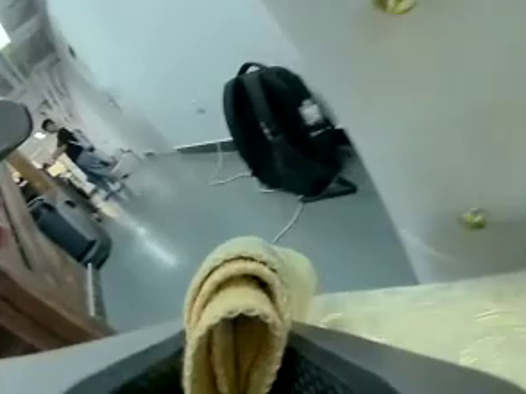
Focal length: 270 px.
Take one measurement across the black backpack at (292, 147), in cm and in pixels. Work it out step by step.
Physical size ≈ 52.1 cm
Edges: (238, 76), (325, 189)
Apparent size = √((325 − 238)² + (189 − 76)²) = 143 px
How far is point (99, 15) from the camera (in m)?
1.614
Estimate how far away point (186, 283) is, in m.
1.149
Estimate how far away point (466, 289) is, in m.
0.138
